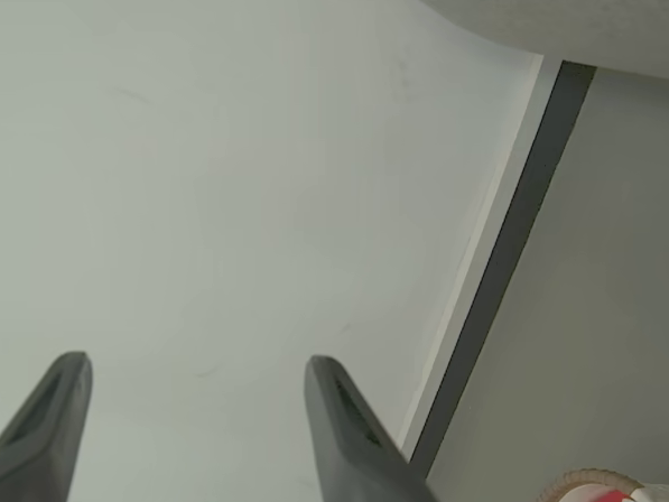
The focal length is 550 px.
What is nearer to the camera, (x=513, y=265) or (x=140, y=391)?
(x=140, y=391)

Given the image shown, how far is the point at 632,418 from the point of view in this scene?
0.582m

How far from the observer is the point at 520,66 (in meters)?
0.651

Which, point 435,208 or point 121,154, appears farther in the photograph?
point 435,208

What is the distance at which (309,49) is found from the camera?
0.567 m

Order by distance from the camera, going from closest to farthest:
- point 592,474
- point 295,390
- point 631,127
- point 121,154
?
point 592,474 < point 121,154 < point 631,127 < point 295,390

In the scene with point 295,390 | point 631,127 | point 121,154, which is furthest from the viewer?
point 295,390

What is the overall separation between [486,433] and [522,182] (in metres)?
0.326

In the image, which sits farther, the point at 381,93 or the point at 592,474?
the point at 381,93

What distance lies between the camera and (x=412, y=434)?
81.4 centimetres

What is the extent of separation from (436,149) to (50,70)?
40.6 cm

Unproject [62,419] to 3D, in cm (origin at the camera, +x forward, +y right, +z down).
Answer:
(7.9, -4.4, 2.7)

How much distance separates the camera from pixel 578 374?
2.124 ft

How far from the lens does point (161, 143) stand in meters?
0.548

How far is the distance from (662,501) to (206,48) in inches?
19.87

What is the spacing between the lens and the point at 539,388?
0.695 meters

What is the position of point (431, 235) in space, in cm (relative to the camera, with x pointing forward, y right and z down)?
(69.9, 10.9, -1.6)

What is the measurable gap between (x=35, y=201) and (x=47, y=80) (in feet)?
0.386

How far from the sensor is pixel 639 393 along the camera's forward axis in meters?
0.581

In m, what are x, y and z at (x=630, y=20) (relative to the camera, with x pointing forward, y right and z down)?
(0.267, 0.118, -0.093)

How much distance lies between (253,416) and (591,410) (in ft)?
1.277

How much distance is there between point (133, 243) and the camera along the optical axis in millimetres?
575

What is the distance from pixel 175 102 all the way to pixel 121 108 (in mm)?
52
